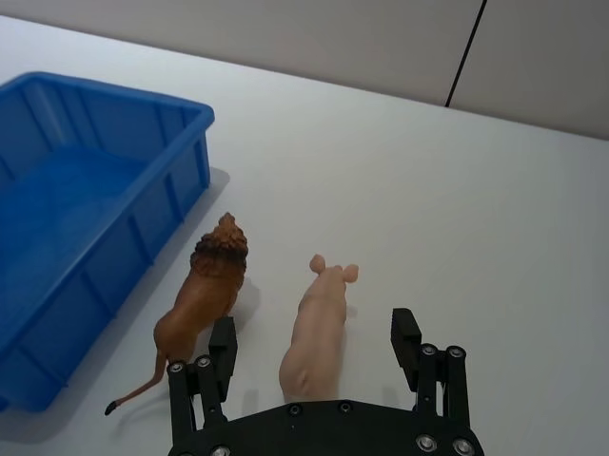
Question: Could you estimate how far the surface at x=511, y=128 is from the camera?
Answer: Roughly 455 mm.

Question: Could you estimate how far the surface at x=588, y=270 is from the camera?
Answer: Roughly 304 mm.

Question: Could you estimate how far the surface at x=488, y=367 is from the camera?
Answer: Roughly 240 mm.

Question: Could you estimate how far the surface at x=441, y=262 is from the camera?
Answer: Roughly 300 mm.

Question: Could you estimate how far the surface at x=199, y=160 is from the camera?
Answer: Roughly 312 mm.

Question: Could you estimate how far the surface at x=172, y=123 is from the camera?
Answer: Roughly 320 mm.

